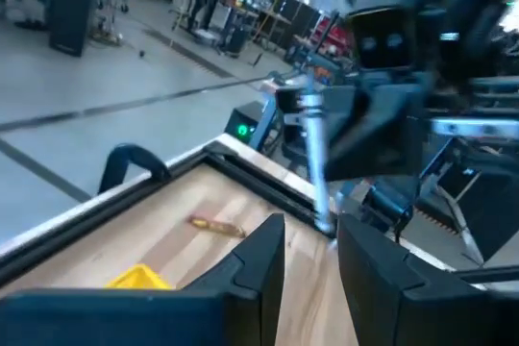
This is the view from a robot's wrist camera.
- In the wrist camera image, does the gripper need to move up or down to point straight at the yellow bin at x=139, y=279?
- down
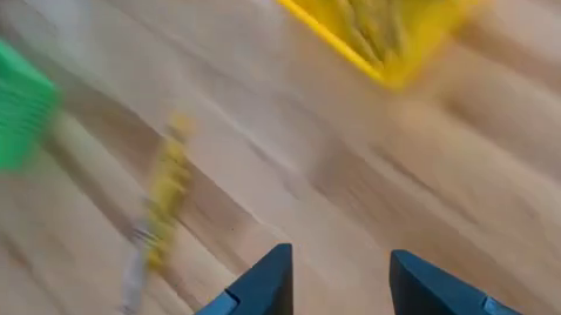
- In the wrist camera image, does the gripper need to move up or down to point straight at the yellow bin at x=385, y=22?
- up
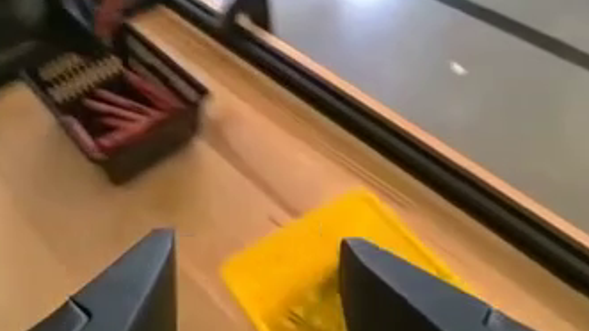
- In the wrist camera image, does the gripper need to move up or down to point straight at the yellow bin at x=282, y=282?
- down
